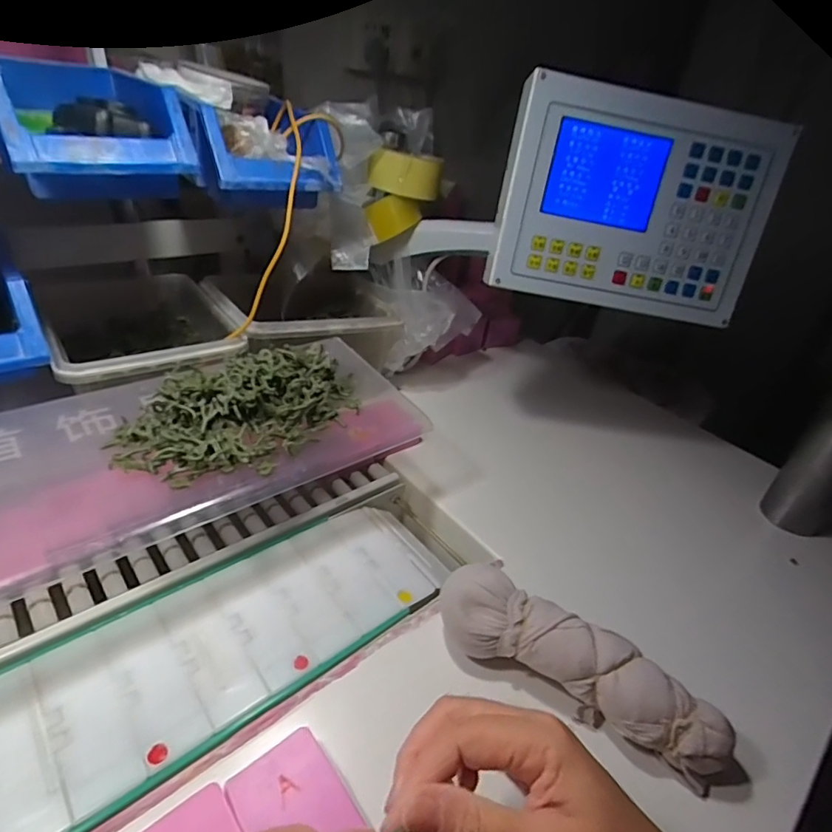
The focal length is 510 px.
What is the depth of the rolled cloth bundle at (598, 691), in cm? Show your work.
Endpoints: (443, 585), (736, 762)
True size: about 24.3 cm
Size in the image = sqrt((736 - 443)^2 + (762 - 585)^2) = 342 px
Depth = focal length * true size / size in the image = 510 * 24.3 / 342 = 36.2 cm
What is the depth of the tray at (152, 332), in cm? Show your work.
Endpoints: (50, 365), (229, 322)
True size: about 19.5 cm
Size in the image = sqrt((229 - 50)^2 + (365 - 322)^2) = 184 px
Depth = focal length * true size / size in the image = 510 * 19.5 / 184 = 54.0 cm
